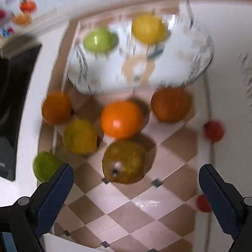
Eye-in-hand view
**Question:** How far away does the white patterned bowl @ (175,67) sit from the point where this was shot?
Options: 0.150 m | 0.505 m | 0.927 m | 0.276 m
**Answer:** 0.276 m

**Question:** The black cooktop @ (7,124) vs the green apple @ (99,39), which is nearer the lens?
Options: the green apple | the black cooktop
**Answer:** the green apple

**Question:** Before the grasp: does the brown pear @ (124,161) fit within a 0.07 m grip aperture?
Options: No | Yes
**Answer:** Yes

**Question:** Given the checkered mat @ (125,210) and the brown pear @ (124,161), return the one farther from the camera.
Options: the brown pear | the checkered mat
**Answer:** the checkered mat

